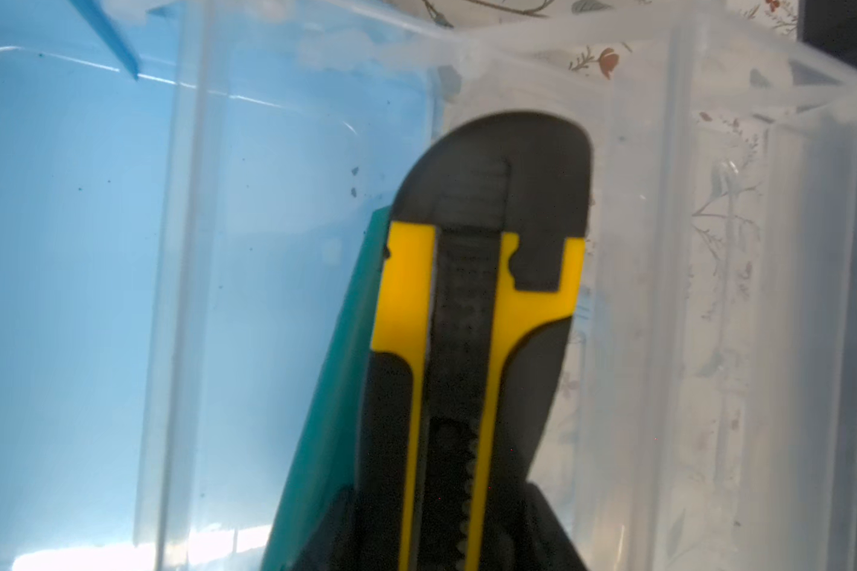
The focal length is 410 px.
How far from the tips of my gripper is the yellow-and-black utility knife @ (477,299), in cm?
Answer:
5.4
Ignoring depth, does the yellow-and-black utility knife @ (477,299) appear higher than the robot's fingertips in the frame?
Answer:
yes
